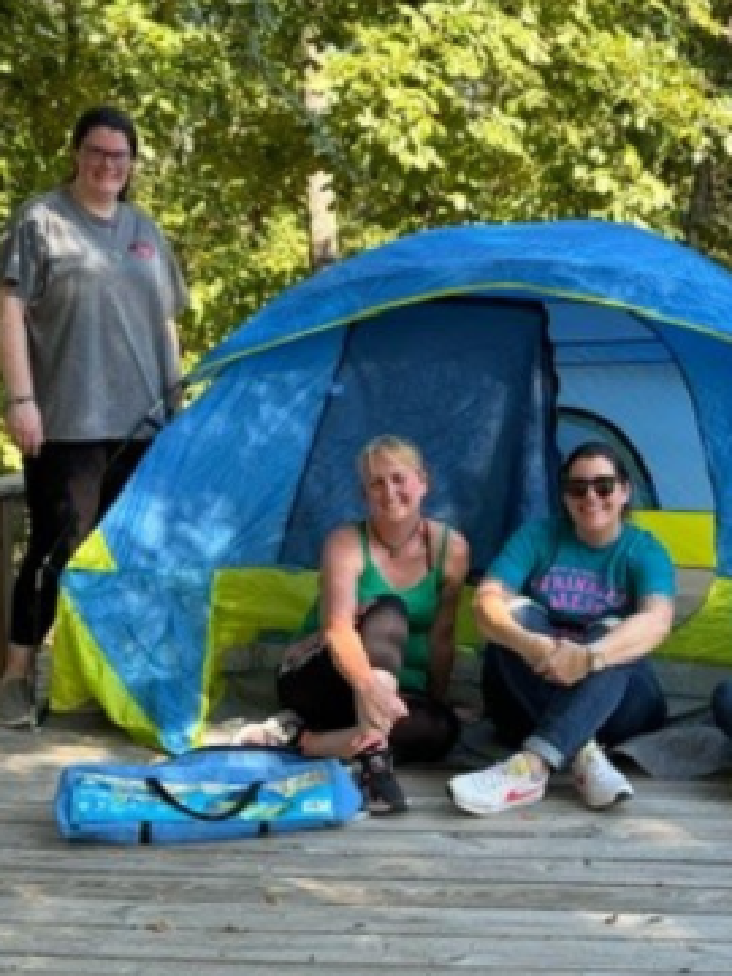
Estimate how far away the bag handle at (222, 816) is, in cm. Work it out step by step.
Opposite edges: (145, 781), (262, 787)
True size ≈ 24.5 cm
Apparent size = √((262 - 145)² + (787 - 781)²) = 117 px
Focal length ≈ 1510 px
Depth = focal length · true size / apparent size = 1510 · 24.5 / 117 = 316.2 cm
